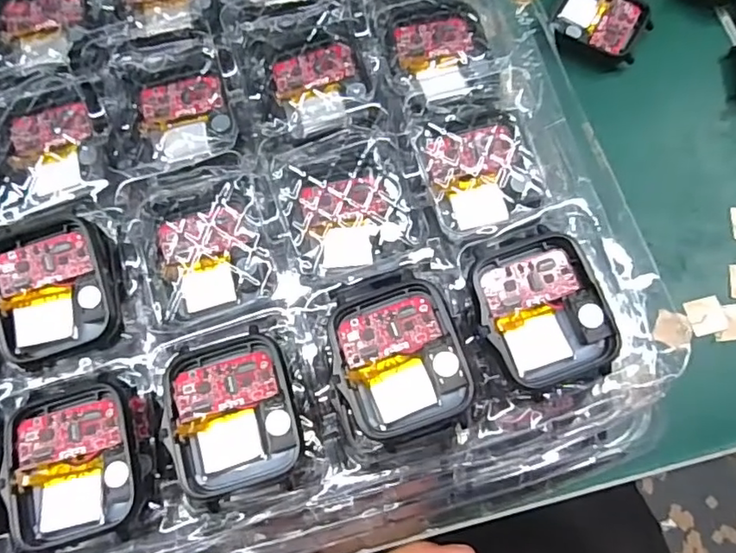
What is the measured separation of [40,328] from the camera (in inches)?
7.26

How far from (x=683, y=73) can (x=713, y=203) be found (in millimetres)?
66

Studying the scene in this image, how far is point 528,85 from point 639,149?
9.4cm

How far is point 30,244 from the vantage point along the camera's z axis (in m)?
0.189

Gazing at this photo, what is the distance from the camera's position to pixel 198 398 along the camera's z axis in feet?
0.564

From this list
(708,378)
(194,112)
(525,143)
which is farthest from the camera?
(708,378)

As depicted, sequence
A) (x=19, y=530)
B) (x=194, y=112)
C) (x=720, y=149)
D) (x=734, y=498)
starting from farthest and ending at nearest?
(x=734, y=498), (x=720, y=149), (x=194, y=112), (x=19, y=530)

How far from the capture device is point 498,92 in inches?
8.27

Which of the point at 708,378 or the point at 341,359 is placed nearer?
the point at 341,359

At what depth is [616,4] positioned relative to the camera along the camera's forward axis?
10.96 inches

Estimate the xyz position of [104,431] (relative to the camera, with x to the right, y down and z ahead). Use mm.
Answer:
(-81, 48, 175)

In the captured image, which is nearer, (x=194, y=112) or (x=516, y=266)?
(x=516, y=266)

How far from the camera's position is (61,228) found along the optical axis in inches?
7.52

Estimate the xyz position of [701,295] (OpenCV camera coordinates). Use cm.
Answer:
(14.5, 0.8, 24.8)

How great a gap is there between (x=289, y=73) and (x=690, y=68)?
7.73 inches

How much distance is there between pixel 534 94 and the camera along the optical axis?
0.207 meters

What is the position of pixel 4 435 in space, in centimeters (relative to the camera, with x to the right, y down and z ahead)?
(-11.0, 4.8, 17.2)

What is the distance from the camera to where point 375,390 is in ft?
0.567

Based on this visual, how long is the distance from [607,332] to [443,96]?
0.103 meters

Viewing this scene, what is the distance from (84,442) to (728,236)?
26.9cm

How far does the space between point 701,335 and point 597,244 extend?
0.094 m

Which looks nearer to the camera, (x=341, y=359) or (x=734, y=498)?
(x=341, y=359)

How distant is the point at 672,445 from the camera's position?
23.1 centimetres
